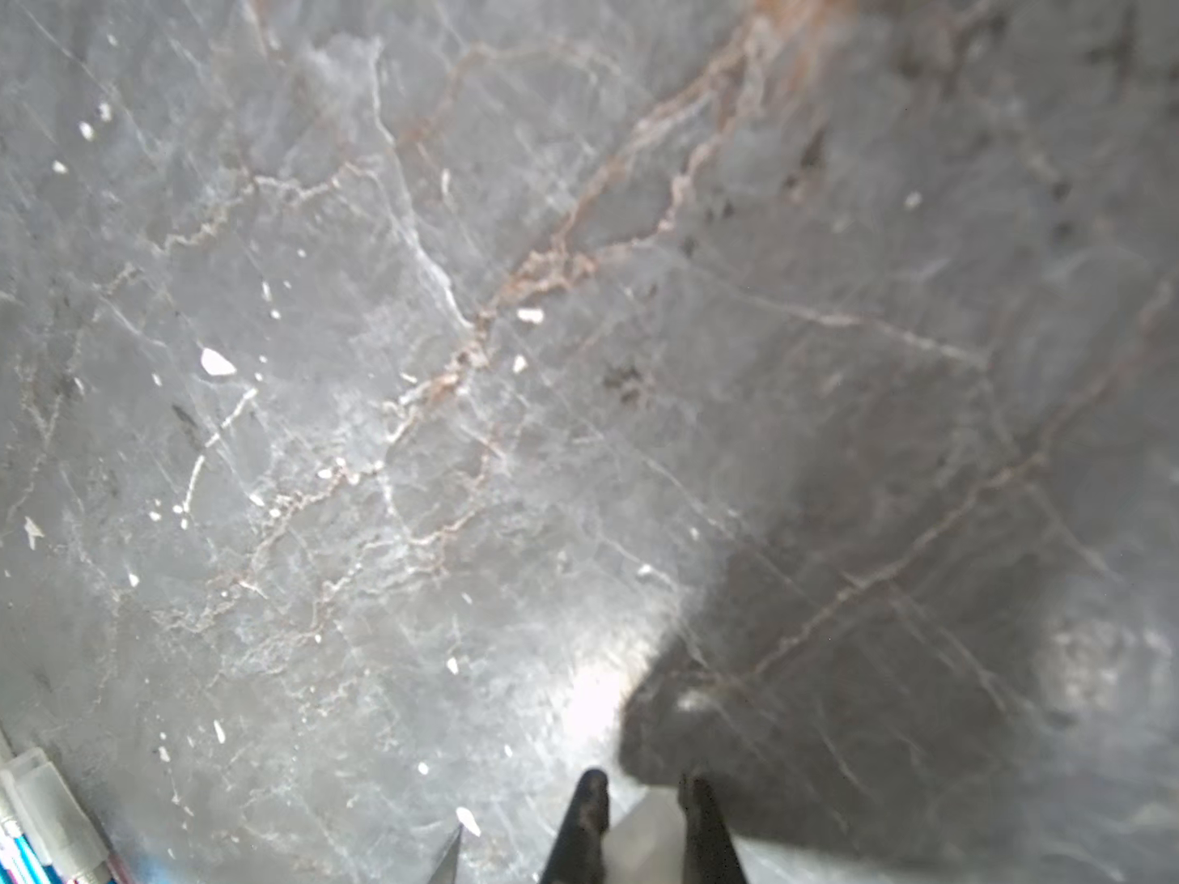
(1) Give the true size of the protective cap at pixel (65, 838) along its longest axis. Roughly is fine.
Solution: ~0.05 meters
